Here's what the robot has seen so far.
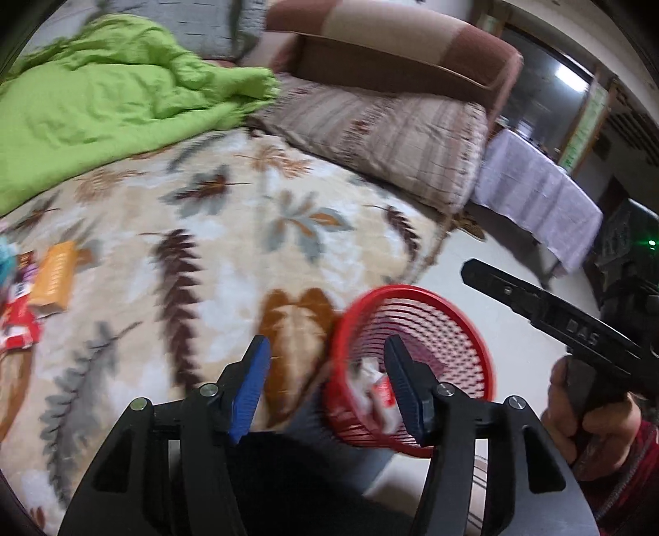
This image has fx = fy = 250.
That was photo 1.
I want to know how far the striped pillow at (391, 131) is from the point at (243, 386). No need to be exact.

577 millimetres

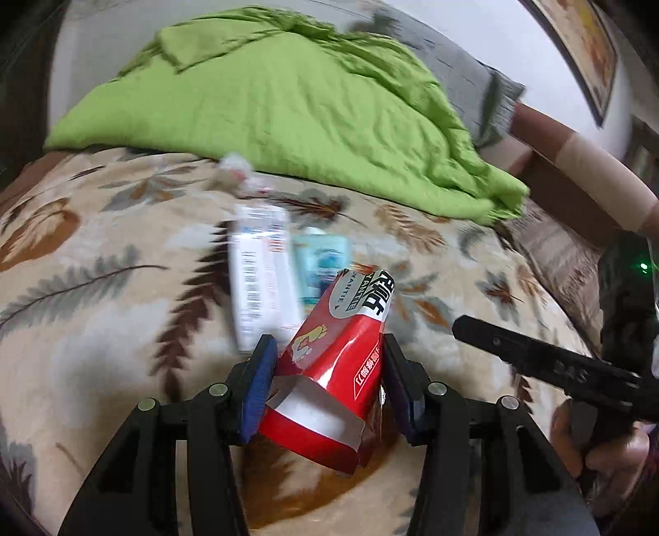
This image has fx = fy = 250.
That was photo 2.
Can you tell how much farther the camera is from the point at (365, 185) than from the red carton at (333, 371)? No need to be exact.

390 millimetres

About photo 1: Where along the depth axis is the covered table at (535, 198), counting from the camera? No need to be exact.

1226 millimetres

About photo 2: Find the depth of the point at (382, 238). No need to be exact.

380 millimetres

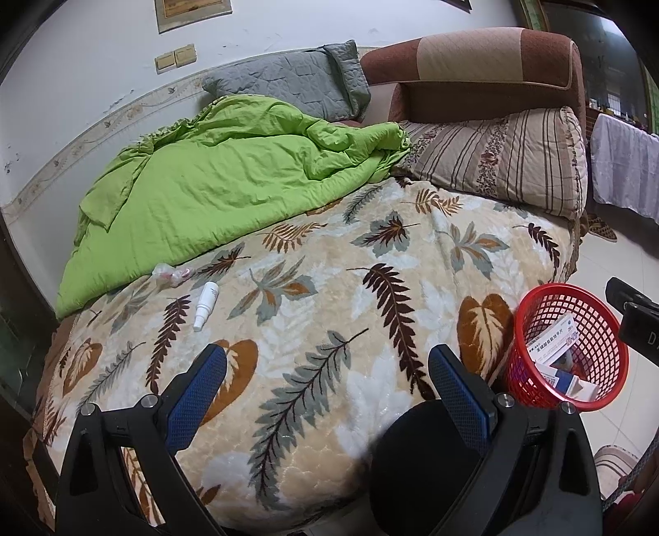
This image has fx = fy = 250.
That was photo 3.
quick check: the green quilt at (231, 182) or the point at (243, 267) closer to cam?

The point at (243, 267)

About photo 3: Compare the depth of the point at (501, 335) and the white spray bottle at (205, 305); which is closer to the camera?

The point at (501, 335)

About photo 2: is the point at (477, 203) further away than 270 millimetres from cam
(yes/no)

Yes

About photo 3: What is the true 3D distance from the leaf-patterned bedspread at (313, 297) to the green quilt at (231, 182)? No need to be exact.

490 millimetres

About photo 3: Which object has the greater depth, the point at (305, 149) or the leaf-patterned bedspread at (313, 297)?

The point at (305, 149)

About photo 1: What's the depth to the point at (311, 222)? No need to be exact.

363 millimetres

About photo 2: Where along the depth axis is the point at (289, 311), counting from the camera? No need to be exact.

195 millimetres

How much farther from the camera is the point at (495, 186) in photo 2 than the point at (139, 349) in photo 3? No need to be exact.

225 millimetres

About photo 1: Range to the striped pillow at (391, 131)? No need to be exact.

497 millimetres

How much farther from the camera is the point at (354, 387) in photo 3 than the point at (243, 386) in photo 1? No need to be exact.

166 millimetres

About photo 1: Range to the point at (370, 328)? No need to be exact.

313 millimetres

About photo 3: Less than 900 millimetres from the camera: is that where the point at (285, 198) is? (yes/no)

Yes

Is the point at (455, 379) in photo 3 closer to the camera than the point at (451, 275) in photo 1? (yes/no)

Yes

